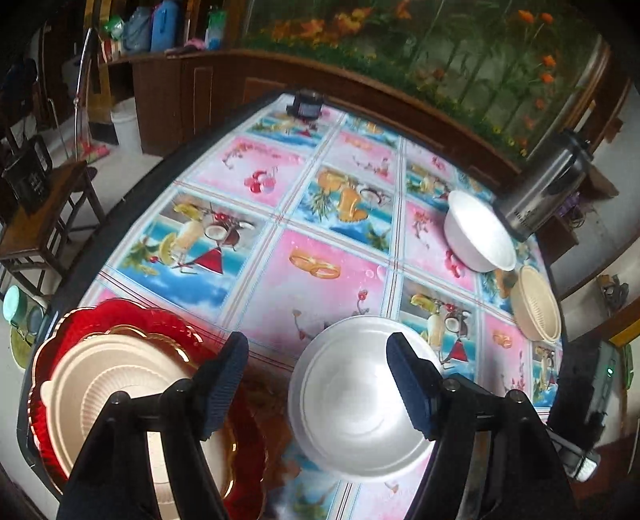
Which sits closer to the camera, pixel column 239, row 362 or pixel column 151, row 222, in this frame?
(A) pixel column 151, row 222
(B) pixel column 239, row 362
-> (B) pixel column 239, row 362
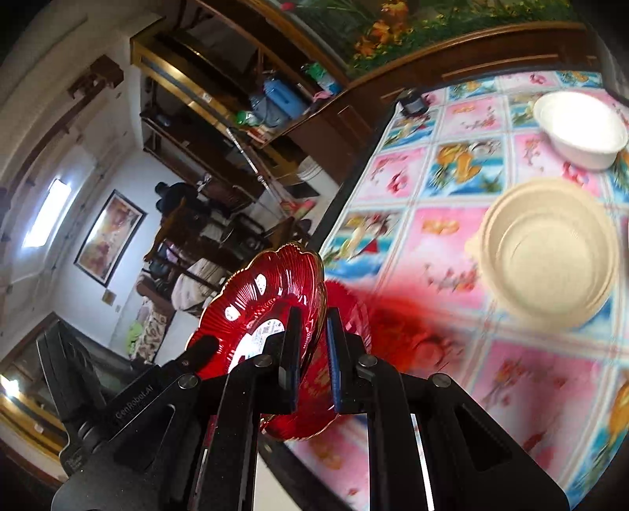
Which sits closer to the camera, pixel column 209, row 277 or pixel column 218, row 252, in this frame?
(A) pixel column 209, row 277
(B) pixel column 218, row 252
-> (B) pixel column 218, row 252
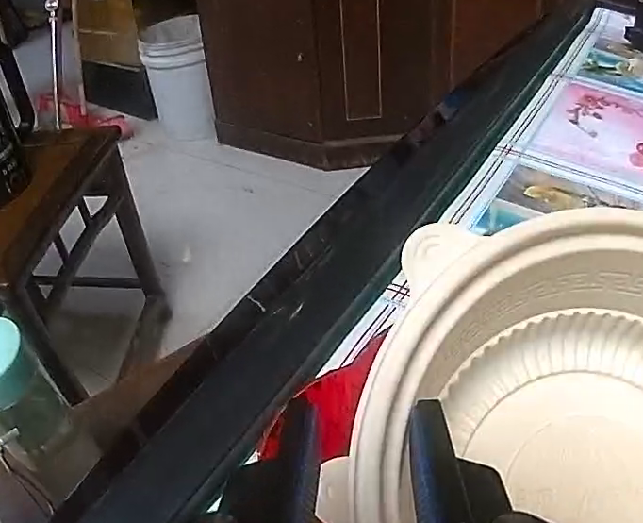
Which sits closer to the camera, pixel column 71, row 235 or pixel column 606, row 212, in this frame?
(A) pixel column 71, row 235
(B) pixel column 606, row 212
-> (B) pixel column 606, row 212
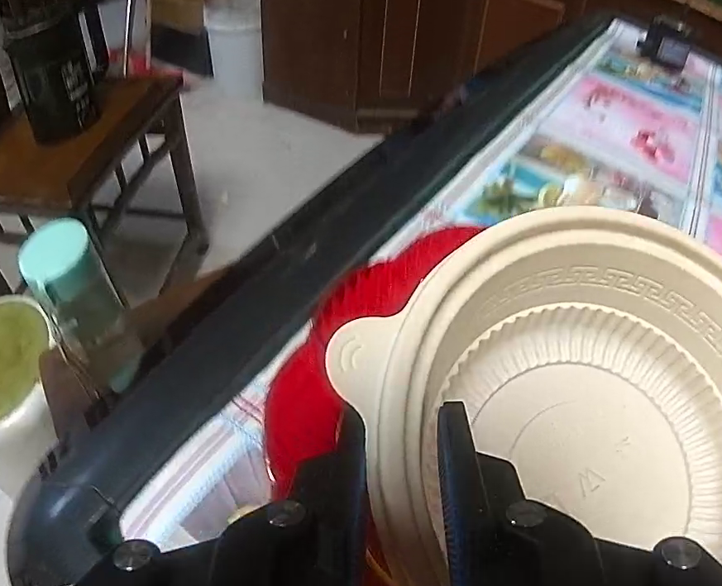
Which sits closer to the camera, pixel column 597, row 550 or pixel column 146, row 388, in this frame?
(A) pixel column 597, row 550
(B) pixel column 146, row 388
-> (A) pixel column 597, row 550
